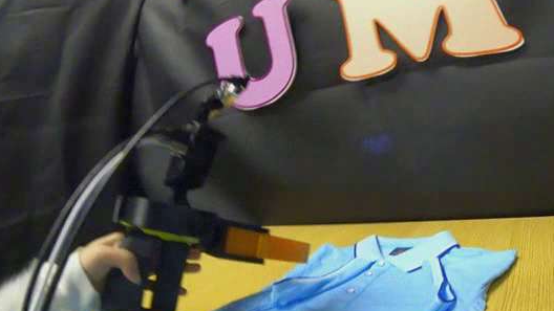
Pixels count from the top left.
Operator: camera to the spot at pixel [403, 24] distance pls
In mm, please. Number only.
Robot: 599
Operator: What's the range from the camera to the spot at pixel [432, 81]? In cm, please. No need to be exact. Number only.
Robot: 58
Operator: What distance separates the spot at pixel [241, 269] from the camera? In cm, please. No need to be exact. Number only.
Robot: 59
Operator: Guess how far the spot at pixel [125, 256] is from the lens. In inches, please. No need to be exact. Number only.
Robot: 10
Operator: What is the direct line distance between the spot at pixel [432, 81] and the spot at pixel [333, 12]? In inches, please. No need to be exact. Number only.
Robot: 12
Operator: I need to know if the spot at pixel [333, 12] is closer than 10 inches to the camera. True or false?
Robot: False.
